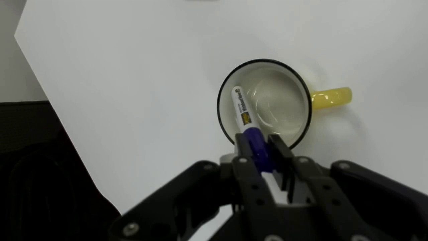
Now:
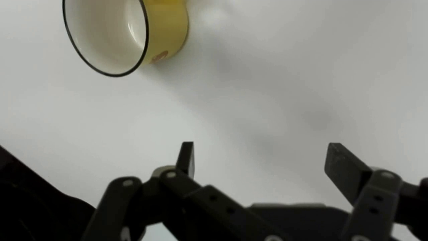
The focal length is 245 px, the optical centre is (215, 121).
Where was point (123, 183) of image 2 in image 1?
on the gripper
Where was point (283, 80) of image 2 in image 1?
hidden
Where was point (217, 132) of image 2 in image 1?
hidden
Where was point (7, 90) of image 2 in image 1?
[102, 86]
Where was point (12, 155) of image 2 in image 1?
[69, 136]
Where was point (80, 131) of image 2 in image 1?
[153, 151]
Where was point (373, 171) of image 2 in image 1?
on the gripper
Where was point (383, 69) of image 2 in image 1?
out of view
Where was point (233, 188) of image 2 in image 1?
out of view
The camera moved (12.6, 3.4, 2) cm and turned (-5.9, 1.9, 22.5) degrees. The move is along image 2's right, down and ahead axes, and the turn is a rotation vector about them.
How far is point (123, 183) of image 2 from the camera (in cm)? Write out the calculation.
Same point in image 1: it moves with the camera, so can't triangulate
Depth ≈ 10.6 cm
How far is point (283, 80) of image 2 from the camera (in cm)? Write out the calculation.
Same point in image 1: hidden, so can't triangulate
Depth ≈ 26.5 cm
